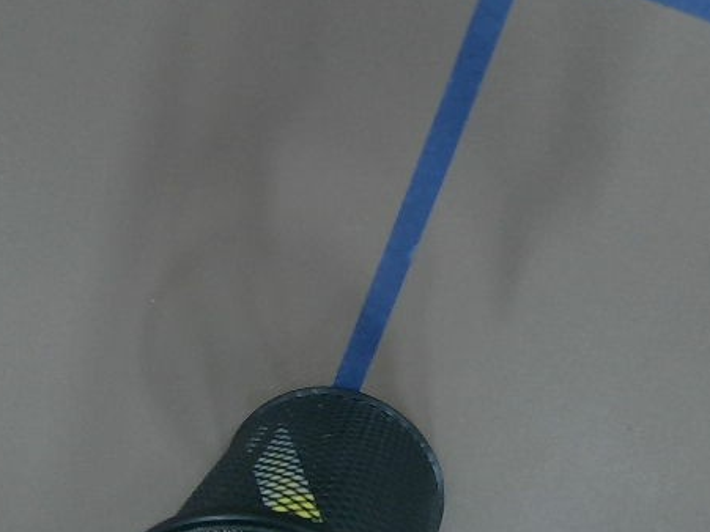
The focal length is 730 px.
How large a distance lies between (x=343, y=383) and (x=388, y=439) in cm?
2.9

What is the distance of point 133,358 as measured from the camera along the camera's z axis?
0.272 metres

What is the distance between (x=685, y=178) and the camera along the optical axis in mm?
226

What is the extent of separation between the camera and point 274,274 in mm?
256

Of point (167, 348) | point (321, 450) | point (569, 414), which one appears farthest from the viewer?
point (167, 348)

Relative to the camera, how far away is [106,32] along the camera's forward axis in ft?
0.823

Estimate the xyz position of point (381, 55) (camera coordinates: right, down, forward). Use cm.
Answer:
(0.9, -6.7, 23.6)

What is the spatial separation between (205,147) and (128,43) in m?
0.042

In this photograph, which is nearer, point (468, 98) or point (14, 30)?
point (468, 98)

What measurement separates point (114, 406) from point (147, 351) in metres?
0.027

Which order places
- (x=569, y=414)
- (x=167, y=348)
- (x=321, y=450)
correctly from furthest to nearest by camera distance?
(x=167, y=348)
(x=569, y=414)
(x=321, y=450)

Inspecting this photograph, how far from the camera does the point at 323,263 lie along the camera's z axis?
0.827ft

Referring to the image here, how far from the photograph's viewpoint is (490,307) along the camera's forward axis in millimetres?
245

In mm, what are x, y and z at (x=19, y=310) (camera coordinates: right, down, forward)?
(-125, 17, 277)

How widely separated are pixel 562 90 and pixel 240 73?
0.340 ft

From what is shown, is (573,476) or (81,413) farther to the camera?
(81,413)

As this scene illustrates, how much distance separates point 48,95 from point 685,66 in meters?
0.208

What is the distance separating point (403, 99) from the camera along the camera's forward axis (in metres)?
0.237

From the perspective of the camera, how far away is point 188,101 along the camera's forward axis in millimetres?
250

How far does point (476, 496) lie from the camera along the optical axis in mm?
258

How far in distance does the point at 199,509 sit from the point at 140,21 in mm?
159

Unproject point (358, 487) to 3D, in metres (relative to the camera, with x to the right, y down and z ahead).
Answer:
(0.001, 0.063, 0.205)

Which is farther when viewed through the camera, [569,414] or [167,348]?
[167,348]
